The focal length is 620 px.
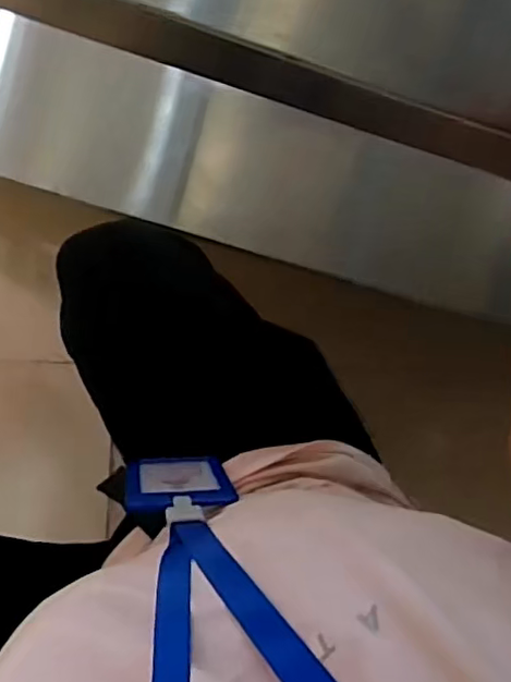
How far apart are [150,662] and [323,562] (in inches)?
3.07

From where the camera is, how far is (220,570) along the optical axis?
28.8 centimetres

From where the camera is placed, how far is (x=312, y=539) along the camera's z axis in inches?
10.72

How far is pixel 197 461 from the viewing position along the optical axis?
1.538 feet

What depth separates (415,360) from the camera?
2.712ft

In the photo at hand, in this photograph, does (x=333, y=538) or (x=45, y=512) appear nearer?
(x=333, y=538)

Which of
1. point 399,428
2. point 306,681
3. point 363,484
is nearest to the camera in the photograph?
point 306,681

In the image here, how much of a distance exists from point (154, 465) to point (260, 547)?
0.197m

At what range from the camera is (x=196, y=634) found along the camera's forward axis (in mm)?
268

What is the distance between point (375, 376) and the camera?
0.894m

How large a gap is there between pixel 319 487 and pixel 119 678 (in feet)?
0.770

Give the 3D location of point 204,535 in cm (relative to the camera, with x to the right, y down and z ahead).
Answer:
(-2.5, 9.6, 31.5)

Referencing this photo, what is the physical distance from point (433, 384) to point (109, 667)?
2.068ft

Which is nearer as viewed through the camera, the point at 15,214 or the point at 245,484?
the point at 245,484

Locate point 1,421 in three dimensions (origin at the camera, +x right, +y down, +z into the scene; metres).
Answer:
(-0.320, 0.100, 0.798)

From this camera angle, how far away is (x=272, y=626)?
0.827 ft

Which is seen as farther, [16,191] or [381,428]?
[381,428]

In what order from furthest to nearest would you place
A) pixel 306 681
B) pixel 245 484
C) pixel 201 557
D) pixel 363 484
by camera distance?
pixel 363 484 → pixel 245 484 → pixel 201 557 → pixel 306 681

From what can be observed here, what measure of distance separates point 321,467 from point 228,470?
2.81 inches

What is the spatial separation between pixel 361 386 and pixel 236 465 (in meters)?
0.483

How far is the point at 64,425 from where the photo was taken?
0.801 m

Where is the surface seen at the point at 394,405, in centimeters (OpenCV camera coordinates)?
(19.7, 9.1, 87.9)

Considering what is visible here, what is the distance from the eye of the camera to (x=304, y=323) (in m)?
0.970
